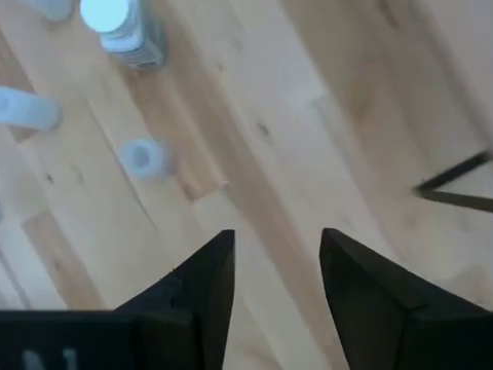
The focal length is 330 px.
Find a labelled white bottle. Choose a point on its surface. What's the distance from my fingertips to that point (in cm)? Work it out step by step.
Where the fingertips would meet: at (278, 243), depth ≈ 10.9 cm
Labelled white bottle: at (19, 108), depth ≈ 29.1 cm
Forward = object depth - fingertip depth = 29.1 - 10.9 = 18.2 cm
Right of the fingertips ≈ -21.1 cm
Down from the fingertips ≈ -8.7 cm
Distance = √(forward² + right² + down²) = √(18.2² + (-21.1)² + (-8.7)²) = 29.2 cm
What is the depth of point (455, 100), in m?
0.307
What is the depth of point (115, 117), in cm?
33.8
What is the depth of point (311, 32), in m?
0.315
